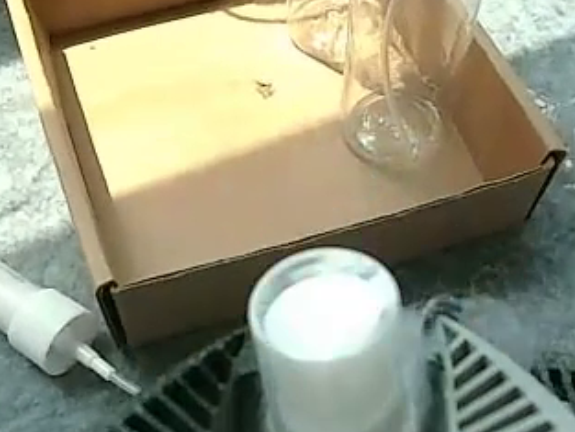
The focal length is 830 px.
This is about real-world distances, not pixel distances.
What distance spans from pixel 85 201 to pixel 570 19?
22.7 centimetres

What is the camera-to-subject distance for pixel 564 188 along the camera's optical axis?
308 mm

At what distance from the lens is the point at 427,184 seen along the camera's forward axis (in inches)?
12.04

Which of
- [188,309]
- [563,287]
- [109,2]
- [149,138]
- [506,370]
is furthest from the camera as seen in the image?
[109,2]

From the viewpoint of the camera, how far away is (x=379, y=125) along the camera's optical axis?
32.1cm

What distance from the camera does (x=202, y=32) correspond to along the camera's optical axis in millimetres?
348

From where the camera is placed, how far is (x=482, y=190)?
0.859 ft

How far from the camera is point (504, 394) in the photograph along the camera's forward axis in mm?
111

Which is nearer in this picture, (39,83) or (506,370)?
(506,370)

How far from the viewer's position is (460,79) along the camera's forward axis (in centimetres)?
30.3

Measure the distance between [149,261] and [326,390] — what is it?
17.9cm

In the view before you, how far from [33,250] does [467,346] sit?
202 mm

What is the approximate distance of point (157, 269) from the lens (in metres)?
0.284

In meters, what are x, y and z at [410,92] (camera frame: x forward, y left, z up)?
(0.320, -0.048, 0.048)

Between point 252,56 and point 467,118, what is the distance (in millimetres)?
93

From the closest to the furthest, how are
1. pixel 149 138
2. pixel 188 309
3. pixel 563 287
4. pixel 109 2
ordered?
1. pixel 188 309
2. pixel 563 287
3. pixel 149 138
4. pixel 109 2

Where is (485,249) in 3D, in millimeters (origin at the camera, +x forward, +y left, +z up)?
(293, -70, -12)

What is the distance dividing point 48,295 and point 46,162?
0.071 meters

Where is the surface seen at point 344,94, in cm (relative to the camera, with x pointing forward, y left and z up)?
(33.1, -2.3, 4.8)

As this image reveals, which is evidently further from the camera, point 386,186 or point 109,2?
point 109,2

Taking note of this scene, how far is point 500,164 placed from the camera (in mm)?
293

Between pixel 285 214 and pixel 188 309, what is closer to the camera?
pixel 188 309
